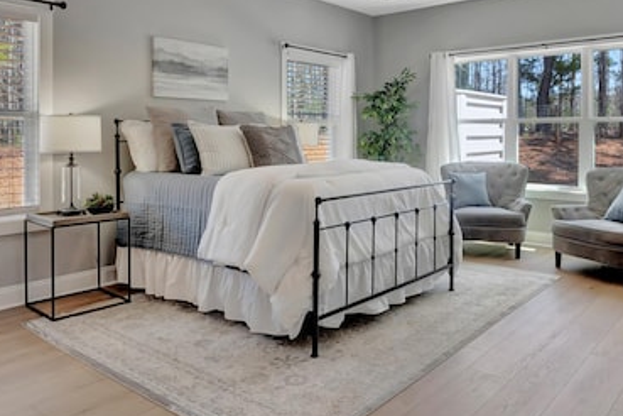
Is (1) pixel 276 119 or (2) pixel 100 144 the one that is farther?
(1) pixel 276 119

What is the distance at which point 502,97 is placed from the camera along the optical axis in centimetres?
585

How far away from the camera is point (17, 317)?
3798mm

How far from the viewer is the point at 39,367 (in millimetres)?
3001

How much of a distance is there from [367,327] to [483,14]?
4034 mm

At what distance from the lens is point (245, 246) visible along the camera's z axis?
316 centimetres

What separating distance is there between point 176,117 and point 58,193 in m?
1.01

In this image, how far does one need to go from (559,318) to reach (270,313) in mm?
1836

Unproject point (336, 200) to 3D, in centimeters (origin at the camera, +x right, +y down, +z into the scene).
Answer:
(15, -5, 314)

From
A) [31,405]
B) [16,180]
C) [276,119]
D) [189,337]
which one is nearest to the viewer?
[31,405]

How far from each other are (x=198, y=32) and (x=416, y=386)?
11.9 feet

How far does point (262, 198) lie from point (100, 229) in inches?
72.7

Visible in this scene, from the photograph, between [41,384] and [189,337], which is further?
[189,337]

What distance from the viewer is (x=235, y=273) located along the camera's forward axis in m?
3.42

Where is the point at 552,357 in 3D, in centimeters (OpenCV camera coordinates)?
(129, 79, 288)

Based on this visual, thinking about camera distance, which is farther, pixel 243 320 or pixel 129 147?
pixel 129 147

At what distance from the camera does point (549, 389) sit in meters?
2.53

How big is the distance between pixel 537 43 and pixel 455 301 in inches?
122

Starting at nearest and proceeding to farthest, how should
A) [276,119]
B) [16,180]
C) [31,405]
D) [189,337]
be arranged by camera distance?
1. [31,405]
2. [189,337]
3. [16,180]
4. [276,119]

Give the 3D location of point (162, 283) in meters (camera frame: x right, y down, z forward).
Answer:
(-1.02, 0.51, 4.01)

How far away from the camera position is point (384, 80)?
22.1ft

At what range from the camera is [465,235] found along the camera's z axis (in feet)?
16.9

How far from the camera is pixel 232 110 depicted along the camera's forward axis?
519 cm
